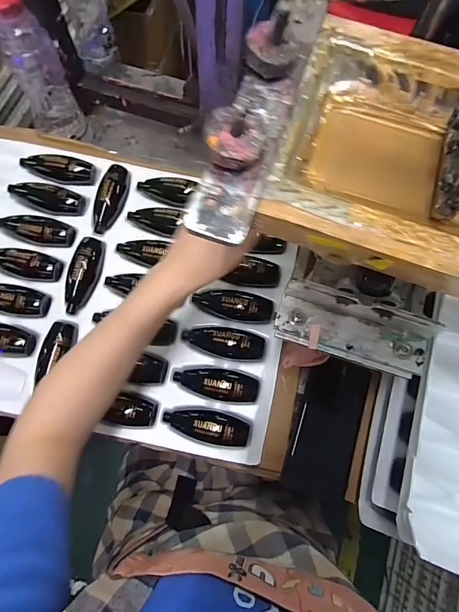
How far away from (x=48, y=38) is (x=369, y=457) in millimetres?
651

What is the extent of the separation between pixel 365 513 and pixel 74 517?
42.18 inches

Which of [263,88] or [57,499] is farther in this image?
[57,499]

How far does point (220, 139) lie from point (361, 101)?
128 mm

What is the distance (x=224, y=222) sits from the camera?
19.7 cm

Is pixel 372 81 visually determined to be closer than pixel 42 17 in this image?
Yes

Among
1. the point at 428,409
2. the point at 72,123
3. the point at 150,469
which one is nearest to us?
the point at 428,409

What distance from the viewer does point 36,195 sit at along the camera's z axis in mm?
561

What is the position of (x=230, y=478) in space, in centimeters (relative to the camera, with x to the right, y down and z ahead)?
(0.2, 30.3, 66.8)

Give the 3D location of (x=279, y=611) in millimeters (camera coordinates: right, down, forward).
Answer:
(33, 203, 252)

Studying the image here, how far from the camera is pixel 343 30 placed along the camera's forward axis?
0.826 ft

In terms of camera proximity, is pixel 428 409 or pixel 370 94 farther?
pixel 428 409

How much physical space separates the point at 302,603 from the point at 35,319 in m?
0.416

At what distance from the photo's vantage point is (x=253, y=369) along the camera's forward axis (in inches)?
18.43

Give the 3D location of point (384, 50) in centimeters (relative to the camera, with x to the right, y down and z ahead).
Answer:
(10.0, -16.5, 24.6)

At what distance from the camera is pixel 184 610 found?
0.238m

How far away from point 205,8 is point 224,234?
339mm

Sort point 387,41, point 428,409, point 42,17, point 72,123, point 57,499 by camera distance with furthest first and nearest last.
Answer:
1. point 72,123
2. point 42,17
3. point 428,409
4. point 57,499
5. point 387,41

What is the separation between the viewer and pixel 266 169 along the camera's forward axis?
0.689 feet

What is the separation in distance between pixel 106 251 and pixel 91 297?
0.066 m

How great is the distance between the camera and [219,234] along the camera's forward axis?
19.5 cm

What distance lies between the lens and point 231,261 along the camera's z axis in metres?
0.321

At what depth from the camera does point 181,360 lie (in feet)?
1.561
